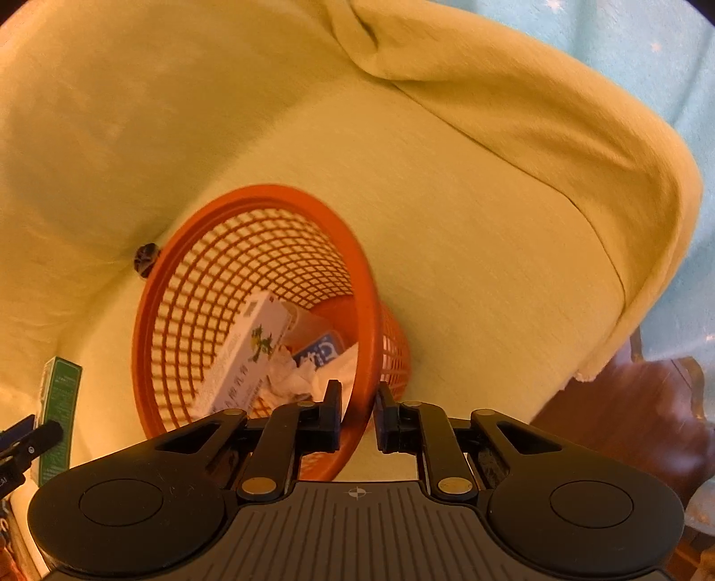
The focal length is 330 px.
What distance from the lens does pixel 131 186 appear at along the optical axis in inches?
14.33

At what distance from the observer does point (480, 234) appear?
360 mm

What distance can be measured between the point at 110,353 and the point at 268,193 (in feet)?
1.888

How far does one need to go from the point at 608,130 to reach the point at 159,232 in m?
0.613

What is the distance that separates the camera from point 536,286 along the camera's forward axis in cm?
33.2

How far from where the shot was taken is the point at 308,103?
46.6cm

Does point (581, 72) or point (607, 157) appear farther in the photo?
point (607, 157)

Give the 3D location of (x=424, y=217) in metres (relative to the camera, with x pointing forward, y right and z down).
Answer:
(0.382, 0.072, -0.106)

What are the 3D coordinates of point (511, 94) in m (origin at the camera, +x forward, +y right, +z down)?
(0.287, 0.164, -0.235)

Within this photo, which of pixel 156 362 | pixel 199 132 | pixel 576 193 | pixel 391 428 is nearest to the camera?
pixel 391 428

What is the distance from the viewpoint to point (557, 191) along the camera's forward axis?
346 mm

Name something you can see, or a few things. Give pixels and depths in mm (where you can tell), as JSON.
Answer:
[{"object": "basket", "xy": [250, 192], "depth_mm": 155}, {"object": "white box", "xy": [250, 358]}, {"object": "green box", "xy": [60, 416]}, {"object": "yellow armrest", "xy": [536, 134], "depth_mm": 302}]

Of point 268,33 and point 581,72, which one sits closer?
point 581,72

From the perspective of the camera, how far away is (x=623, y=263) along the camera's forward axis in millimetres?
301

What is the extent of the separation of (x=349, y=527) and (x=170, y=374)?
0.217 metres

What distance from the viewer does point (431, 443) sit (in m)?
0.072

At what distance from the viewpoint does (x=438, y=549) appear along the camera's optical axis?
0.128 feet

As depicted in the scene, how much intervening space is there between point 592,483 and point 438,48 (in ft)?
1.410
